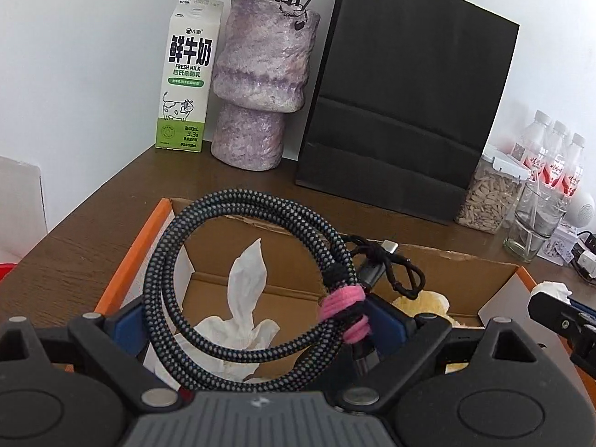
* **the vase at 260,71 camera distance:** 41.2 cm.
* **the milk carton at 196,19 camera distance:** 41.8 cm.
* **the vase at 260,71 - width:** 12.7 cm.
